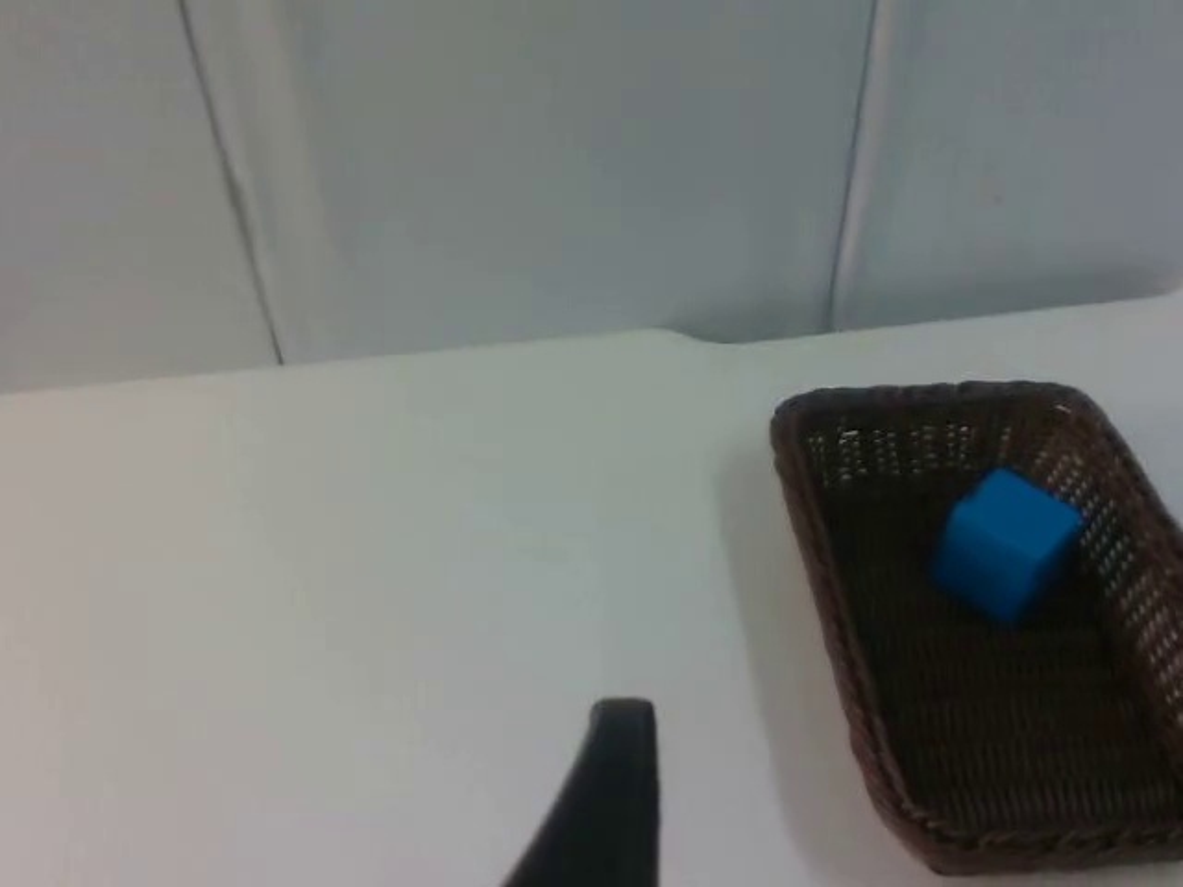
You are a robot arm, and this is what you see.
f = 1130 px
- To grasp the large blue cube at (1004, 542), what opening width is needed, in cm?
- About 6.0 cm across.
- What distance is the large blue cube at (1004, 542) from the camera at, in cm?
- The camera is 57.1 cm from the large blue cube at (1004, 542).
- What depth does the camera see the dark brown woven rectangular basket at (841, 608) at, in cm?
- Somewhere near 53.7 cm.
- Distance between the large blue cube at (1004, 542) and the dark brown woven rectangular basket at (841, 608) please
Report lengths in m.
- About 0.099 m, straight-line.
